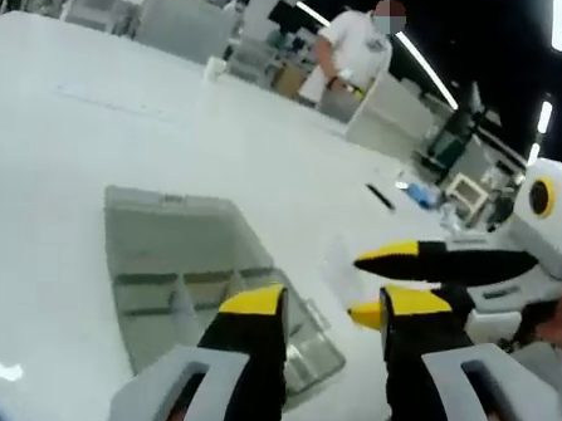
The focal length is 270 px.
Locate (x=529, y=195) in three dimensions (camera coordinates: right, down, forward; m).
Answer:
(0.161, -0.003, 0.119)

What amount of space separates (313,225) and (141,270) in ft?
1.003

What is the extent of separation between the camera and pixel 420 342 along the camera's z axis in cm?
6.5

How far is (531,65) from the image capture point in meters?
1.982

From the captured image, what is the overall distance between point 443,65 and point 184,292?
5642mm

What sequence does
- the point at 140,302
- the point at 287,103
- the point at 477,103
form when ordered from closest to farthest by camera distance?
the point at 140,302 < the point at 287,103 < the point at 477,103

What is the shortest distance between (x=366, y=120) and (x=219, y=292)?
1.094m

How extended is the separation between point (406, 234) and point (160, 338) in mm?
608

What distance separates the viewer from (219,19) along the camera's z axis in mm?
1004

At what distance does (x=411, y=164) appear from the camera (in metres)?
1.609

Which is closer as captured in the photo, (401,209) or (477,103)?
(401,209)

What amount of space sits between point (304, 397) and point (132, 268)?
0.186m

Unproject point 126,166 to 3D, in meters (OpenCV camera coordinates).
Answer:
(-0.216, -0.051, 0.321)

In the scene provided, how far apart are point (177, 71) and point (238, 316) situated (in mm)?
877

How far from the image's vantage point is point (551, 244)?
96 millimetres

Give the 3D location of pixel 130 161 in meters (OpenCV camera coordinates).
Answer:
(-0.218, -0.060, 0.334)

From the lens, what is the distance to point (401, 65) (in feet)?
14.417

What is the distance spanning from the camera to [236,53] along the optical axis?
8.276 ft

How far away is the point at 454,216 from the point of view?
36.25 inches

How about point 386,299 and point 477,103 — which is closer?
point 386,299

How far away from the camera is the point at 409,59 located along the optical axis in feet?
13.829

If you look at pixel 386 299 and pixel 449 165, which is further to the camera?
pixel 449 165

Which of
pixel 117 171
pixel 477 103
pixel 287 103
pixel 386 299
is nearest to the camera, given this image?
pixel 386 299
